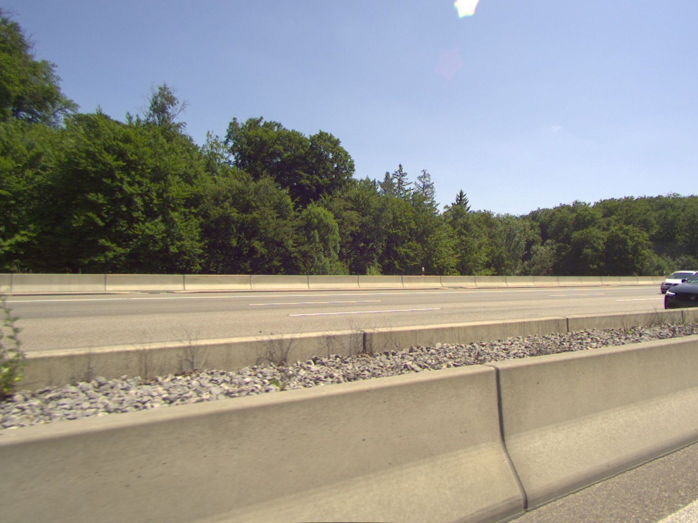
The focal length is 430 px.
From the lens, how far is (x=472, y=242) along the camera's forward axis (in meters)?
71.0

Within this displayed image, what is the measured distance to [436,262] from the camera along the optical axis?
68168 mm

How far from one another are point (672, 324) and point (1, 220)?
42.6m

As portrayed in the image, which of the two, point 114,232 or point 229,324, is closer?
point 229,324

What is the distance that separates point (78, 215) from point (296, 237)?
66.2 ft

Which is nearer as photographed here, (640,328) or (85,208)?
(640,328)

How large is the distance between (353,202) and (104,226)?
128ft

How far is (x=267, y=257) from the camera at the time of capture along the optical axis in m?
42.3

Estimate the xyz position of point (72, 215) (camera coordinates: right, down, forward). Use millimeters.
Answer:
(-21682, -3490, 33569)

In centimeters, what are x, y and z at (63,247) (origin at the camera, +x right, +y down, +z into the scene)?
(-2179, -104, 3263)

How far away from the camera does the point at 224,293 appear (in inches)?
748

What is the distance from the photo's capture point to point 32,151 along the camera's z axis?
1351 inches

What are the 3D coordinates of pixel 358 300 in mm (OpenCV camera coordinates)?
(396, 1497, 17120)

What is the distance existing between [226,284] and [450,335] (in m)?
19.5

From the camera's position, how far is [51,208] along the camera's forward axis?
34911 millimetres

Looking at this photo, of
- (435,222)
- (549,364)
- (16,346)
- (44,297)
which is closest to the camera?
(549,364)

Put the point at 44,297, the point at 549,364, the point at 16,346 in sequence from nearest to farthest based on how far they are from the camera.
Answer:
the point at 549,364
the point at 16,346
the point at 44,297

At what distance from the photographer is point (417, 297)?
18.9m

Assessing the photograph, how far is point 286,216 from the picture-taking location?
40532 millimetres

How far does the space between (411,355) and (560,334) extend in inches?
93.0

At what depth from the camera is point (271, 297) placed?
17.7m

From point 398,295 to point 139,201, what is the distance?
1031 inches

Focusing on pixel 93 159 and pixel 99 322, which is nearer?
pixel 99 322
